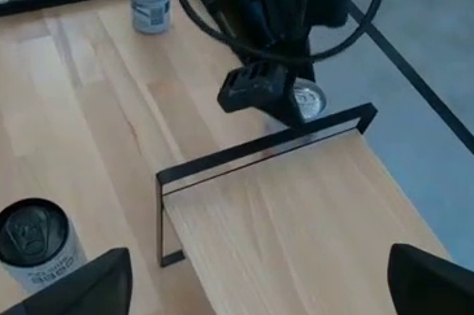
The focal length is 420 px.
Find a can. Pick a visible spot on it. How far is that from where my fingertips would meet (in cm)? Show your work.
Where the fingertips would meet: pixel (259, 271), depth ≈ 10.9 cm
Can: pixel (34, 241), depth ≈ 29.5 cm
Ahead = object depth - fingertip depth = 29.5 - 10.9 = 18.6 cm
Right of the fingertips ≈ -13.9 cm
Down from the fingertips ≈ 1.1 cm
Distance = √(ahead² + right² + down²) = √(18.6² + (-13.9)² + 1.1²) = 23.2 cm
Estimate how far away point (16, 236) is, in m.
0.296
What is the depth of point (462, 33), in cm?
200.9
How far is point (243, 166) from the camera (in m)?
0.356
